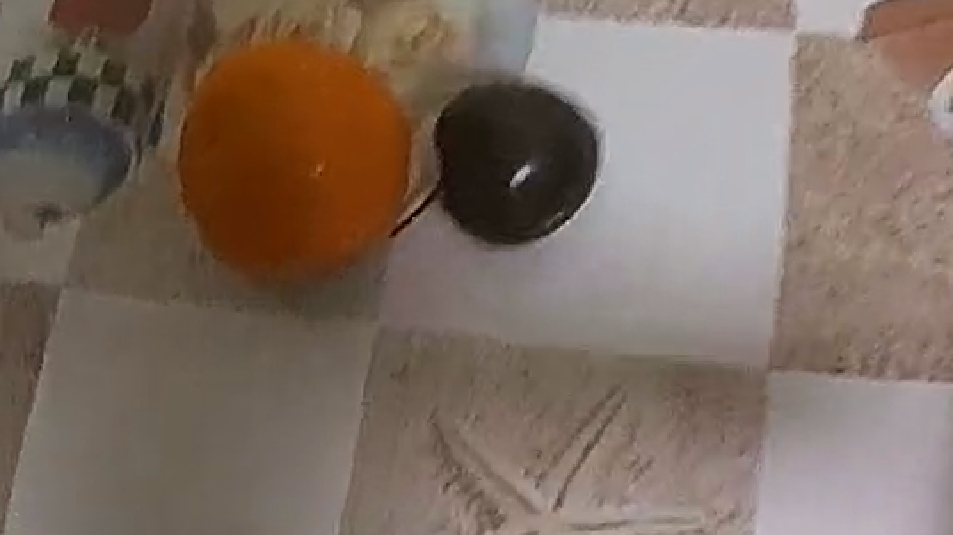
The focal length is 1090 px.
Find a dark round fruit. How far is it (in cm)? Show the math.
Pixel: (516, 148)
Edge pixels: (516, 80), (516, 244)
Size in pixels = 244 - 80 = 164 px
Physical size ≈ 2.6 cm
Distance = focal length · physical size / size in pixels = 1090 · 2.6 / 164 = 17.3 cm
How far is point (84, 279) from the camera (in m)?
0.20
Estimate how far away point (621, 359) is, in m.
0.18
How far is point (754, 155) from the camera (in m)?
0.18
